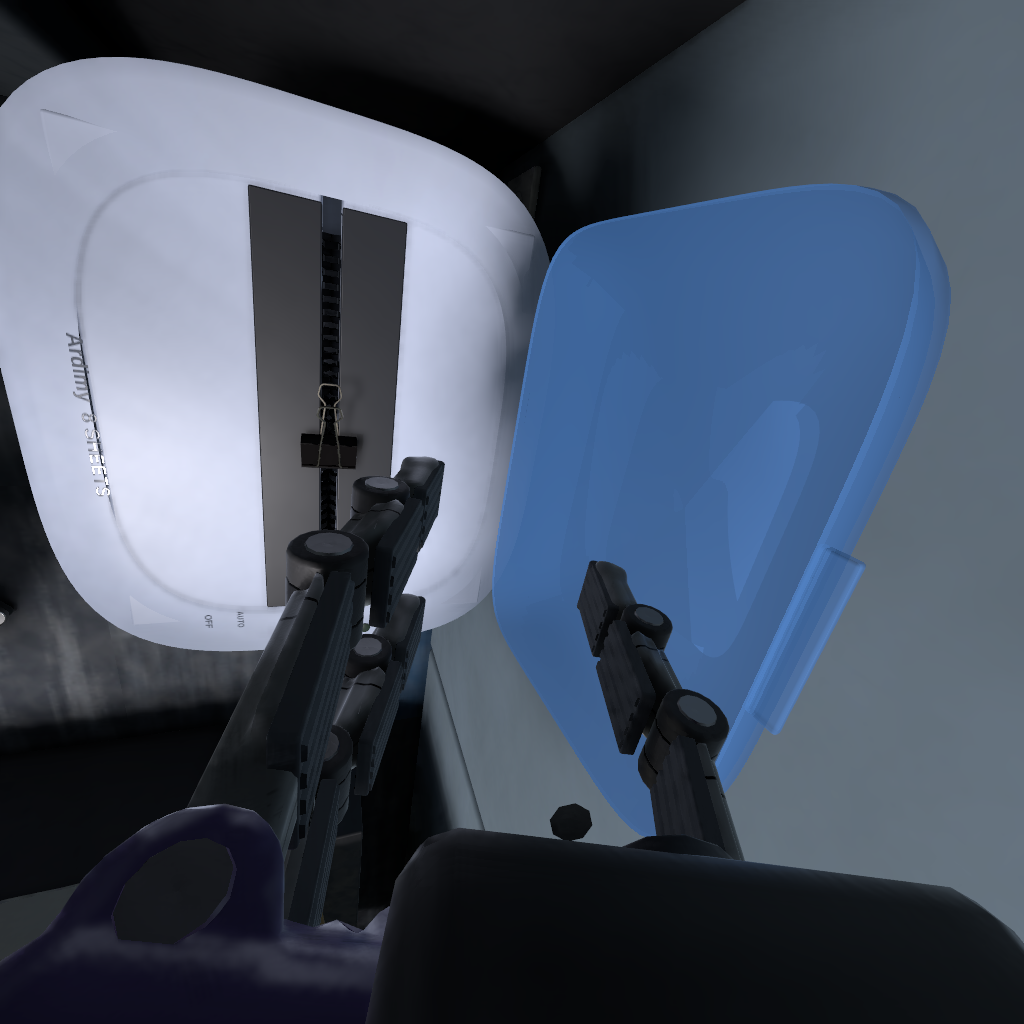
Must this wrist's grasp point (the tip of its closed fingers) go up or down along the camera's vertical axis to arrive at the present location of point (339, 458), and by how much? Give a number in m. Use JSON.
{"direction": "up", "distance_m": 0.062}

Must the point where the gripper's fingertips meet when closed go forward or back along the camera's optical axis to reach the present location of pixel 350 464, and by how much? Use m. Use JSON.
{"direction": "forward", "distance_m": 0.144}

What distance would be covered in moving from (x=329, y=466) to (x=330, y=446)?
0.017m

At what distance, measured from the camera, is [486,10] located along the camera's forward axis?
281mm

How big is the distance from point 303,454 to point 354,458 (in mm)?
29

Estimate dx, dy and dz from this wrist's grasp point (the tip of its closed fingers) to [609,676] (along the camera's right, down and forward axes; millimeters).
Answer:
(29, 17, -23)

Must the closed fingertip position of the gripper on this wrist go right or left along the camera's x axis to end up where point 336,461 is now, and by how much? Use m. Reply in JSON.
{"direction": "left", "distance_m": 0.110}

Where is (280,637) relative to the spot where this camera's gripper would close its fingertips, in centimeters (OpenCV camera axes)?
(-3.4, -1.0, -8.0)

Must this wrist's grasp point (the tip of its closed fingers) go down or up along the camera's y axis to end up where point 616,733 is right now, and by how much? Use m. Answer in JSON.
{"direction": "down", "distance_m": 0.027}

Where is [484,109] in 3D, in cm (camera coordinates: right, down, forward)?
(-2.5, -36.3, 41.5)

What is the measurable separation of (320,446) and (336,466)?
0.020 metres

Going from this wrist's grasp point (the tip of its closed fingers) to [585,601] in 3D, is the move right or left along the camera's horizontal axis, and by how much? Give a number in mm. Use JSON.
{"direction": "right", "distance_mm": 27}

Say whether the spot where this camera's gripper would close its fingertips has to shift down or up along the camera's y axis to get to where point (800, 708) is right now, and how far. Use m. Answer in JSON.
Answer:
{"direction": "down", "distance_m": 0.060}

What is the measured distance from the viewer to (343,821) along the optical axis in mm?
750

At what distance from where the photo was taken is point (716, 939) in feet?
0.064

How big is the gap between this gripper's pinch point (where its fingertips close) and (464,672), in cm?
60.4

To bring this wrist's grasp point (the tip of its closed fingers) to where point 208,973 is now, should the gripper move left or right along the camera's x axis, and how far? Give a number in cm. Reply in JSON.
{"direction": "left", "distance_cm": 1.9}

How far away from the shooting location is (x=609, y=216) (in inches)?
13.97

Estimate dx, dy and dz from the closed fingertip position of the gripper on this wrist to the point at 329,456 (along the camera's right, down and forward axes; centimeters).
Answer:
(-11.2, -6.4, 13.4)

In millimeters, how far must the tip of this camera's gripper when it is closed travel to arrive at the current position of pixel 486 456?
194
